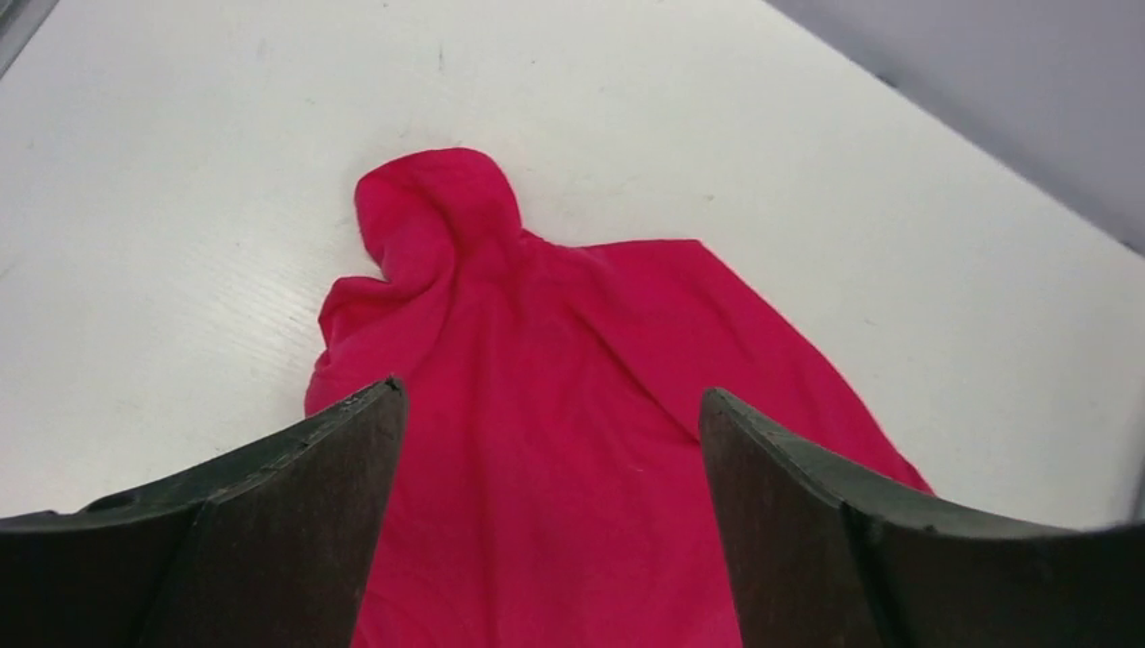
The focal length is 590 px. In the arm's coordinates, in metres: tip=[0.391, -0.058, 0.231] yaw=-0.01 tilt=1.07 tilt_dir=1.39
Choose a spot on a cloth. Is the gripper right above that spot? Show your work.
Cloth: pixel (554, 344)
Where the gripper would land: (454, 411)
Offset right in the image: about 0.064 m
Offset up in the image: about 0.044 m
Image right, in the arm's axes = (cos(yaw), sin(yaw)) = (cos(-0.01), sin(-0.01)) = (1.000, -0.010)
Image up, in the arm's axes = (-sin(yaw), cos(yaw)) = (0.010, 1.000)
Move = offset right * image right + offset up * image up = 0.064 * (1.000, -0.010) + 0.044 * (0.010, 1.000) = (0.064, 0.043) m
Target = tip + move = (0.391, -0.058) + (0.064, 0.043) = (0.455, -0.015) m
Distance to move = sqrt(0.064^2 + 0.043^2) = 0.077 m
Lined up (within 0.02 m)? 0.077 >= 0.02, so no
